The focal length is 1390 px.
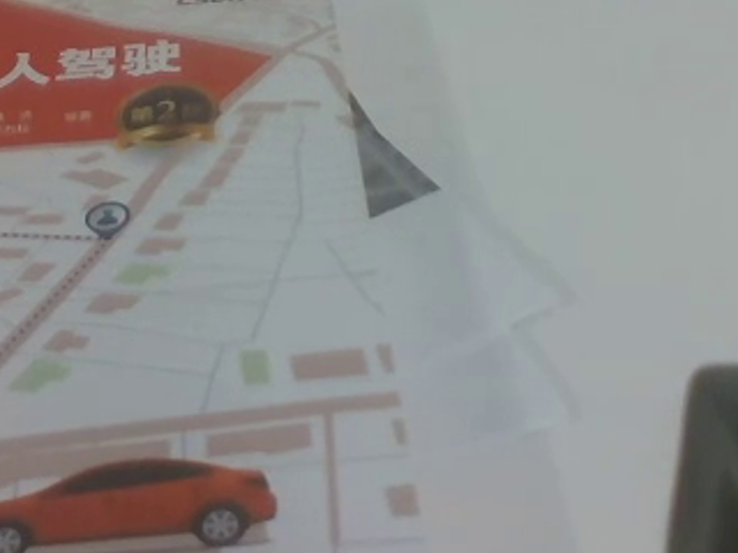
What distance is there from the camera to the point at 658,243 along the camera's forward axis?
13.42 inches

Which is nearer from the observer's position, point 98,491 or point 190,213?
point 98,491

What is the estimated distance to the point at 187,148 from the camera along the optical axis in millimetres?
347

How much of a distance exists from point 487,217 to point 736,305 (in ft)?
0.20

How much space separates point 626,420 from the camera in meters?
0.30

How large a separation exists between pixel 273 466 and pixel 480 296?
79 mm

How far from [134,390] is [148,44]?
0.424 feet

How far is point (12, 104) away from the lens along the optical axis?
364 mm

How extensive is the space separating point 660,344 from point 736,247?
3.8 centimetres

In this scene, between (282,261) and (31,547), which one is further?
(282,261)

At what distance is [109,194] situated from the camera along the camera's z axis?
1.100ft

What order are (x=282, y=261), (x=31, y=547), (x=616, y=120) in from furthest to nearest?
1. (x=616, y=120)
2. (x=282, y=261)
3. (x=31, y=547)

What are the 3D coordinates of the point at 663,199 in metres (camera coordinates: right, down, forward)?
(0.072, -0.019, 0.352)

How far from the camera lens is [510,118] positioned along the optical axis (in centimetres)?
37.9

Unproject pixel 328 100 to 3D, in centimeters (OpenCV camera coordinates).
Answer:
(-1.0, -4.6, 36.0)

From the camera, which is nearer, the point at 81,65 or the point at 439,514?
the point at 439,514

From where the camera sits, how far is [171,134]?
351mm

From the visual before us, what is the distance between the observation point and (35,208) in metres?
0.33

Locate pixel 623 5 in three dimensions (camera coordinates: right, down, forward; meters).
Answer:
(0.075, -0.080, 0.419)

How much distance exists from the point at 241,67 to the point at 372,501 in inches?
5.85

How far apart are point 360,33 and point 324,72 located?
0.05m

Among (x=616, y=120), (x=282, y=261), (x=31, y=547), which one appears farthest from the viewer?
(x=616, y=120)

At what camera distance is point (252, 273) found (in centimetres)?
31.4
